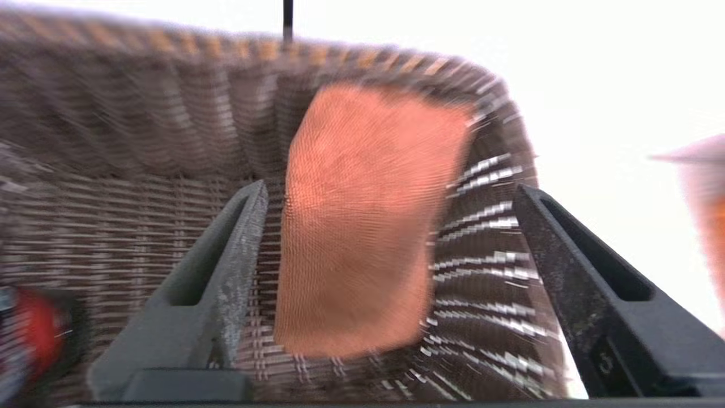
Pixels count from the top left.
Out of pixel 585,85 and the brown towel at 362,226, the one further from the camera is pixel 585,85.
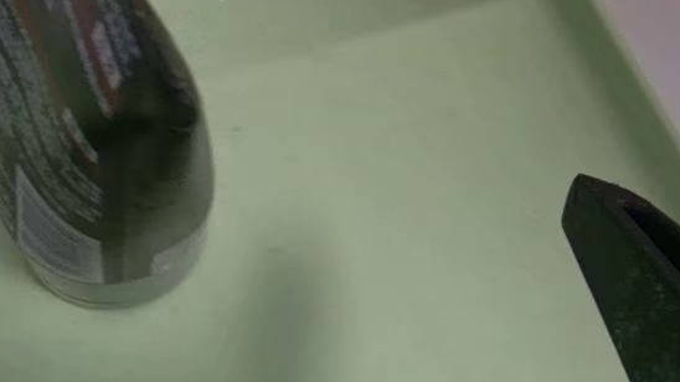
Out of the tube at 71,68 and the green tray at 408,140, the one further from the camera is the green tray.
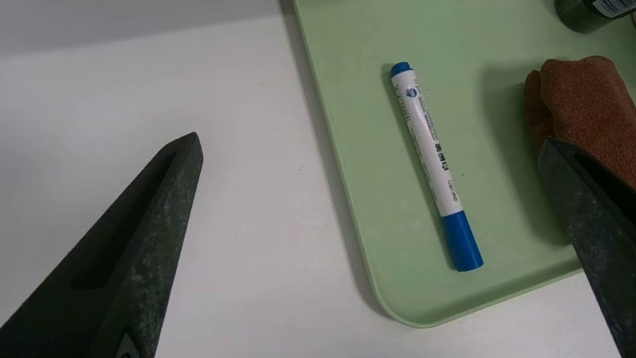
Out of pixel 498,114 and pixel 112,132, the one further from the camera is pixel 498,114.
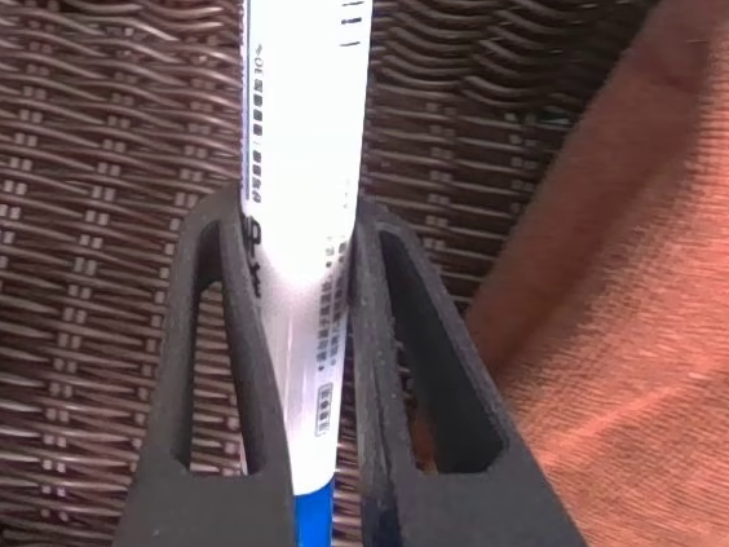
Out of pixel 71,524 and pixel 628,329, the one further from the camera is pixel 71,524.
